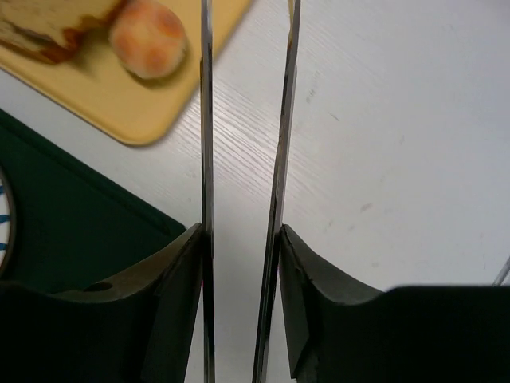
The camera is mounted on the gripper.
The forward distance from the fingertips along the gripper's axis to the yellow tray seen at [133, 111] is 0.169 m.
Laterally, the yellow tray seen at [133, 111] lies away from the gripper tips by 0.112 m to the left.
